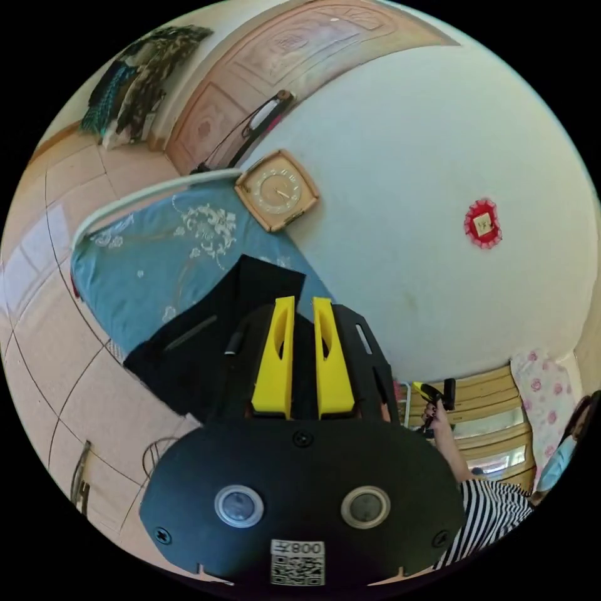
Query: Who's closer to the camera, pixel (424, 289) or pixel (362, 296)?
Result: pixel (424, 289)
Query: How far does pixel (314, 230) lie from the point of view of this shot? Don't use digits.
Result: one hundred thirty centimetres
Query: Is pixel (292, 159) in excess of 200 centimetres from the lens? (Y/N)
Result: N
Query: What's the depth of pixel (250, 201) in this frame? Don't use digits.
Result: one hundred twelve centimetres
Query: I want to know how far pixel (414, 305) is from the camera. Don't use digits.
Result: one hundred forty centimetres
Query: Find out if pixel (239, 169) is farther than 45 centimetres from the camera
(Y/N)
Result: Y
